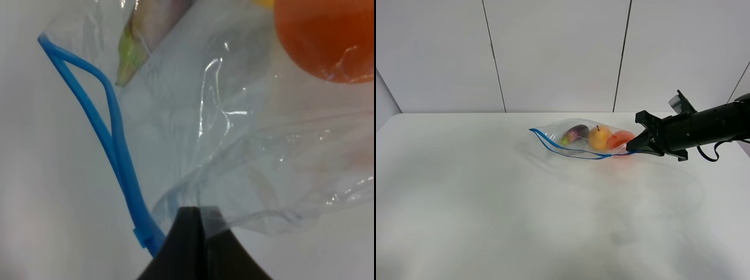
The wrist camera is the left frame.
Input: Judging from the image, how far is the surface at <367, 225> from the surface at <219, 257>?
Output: Roughly 5.9in
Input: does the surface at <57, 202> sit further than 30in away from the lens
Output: No
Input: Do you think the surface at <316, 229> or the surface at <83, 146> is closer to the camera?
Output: The surface at <316, 229>
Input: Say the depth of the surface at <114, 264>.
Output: Roughly 13.2in
